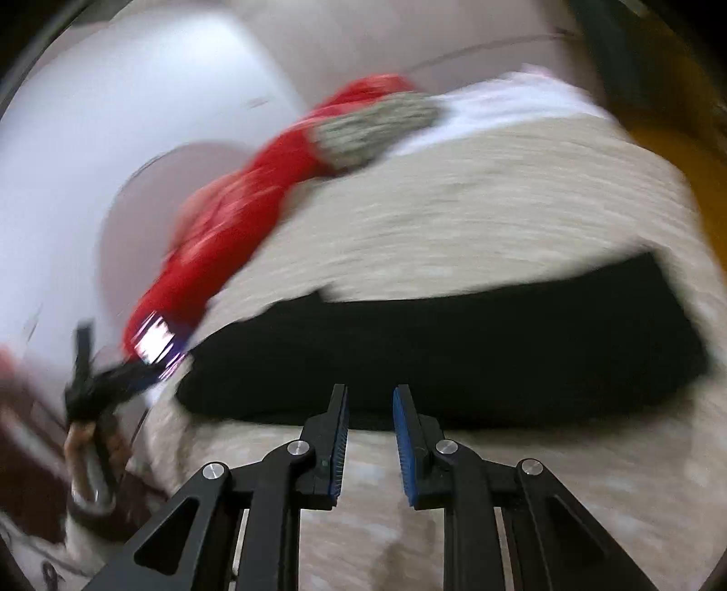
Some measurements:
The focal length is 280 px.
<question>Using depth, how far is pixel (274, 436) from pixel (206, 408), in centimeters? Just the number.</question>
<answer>14.0</answer>
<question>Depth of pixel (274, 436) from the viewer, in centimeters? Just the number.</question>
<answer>22.2</answer>
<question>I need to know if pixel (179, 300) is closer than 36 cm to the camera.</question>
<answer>no</answer>
